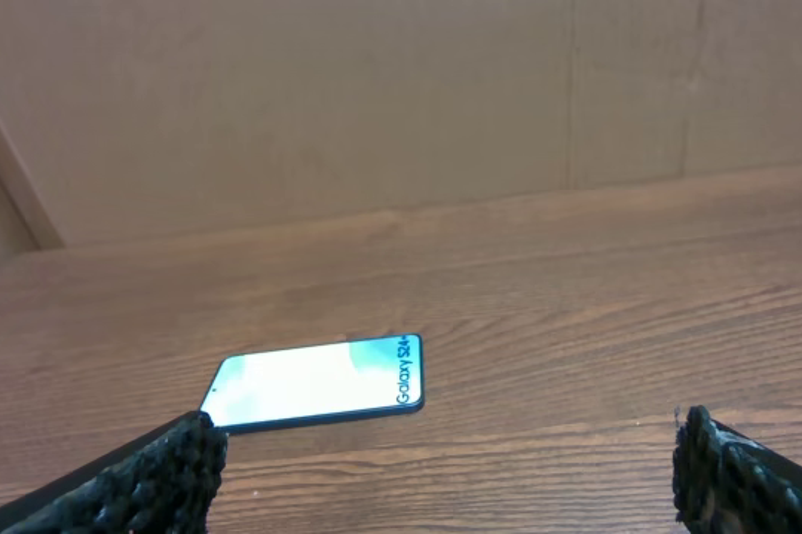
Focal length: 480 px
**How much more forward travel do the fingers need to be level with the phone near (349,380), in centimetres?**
20.2 centimetres.

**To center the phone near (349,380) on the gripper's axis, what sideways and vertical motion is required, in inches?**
Left 2.9 inches / down 5.9 inches.

